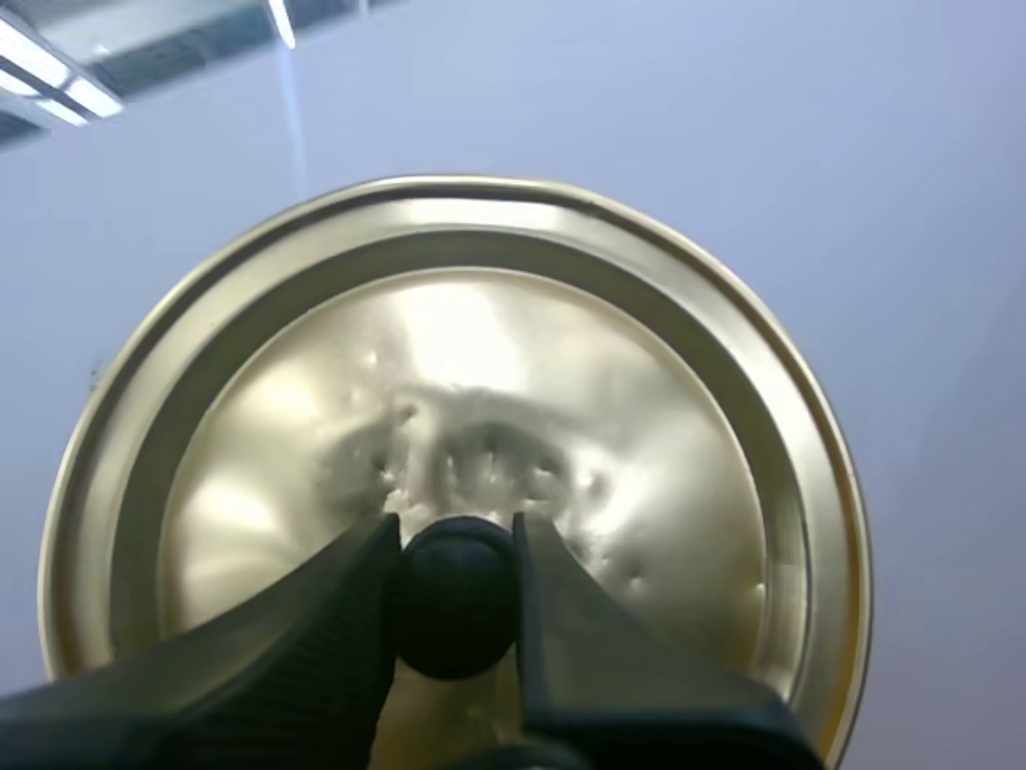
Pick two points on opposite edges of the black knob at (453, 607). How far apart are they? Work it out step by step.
Physical span ≈ 2.9 cm
Endpoints: (453, 518), (453, 679)
Apparent span = 679 − 518 = 161 px
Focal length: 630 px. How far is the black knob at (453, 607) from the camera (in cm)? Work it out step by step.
Depth = focal length × physical span / apparent span = 630 × 2.9 / 161 = 11.3 cm
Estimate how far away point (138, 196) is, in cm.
46.1
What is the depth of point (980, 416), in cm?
48.3
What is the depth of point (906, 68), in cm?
49.1
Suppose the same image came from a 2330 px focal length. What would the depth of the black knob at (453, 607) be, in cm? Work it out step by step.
Depth = focal length × physical span / apparent span = 2330 × 2.9 / 161 = 42.0 cm
